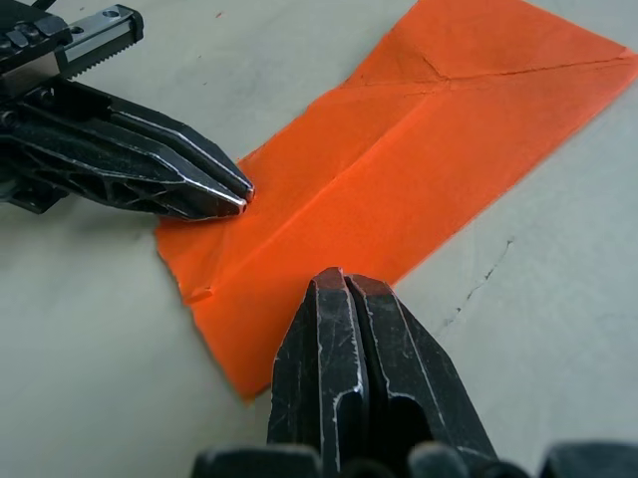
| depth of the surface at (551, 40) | 12 centimetres |
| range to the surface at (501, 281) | 10 centimetres |
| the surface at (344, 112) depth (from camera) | 14 centimetres |
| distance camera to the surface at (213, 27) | 20 centimetres |
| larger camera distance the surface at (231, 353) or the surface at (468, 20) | The surface at (468, 20) |
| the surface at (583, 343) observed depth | 9 centimetres |
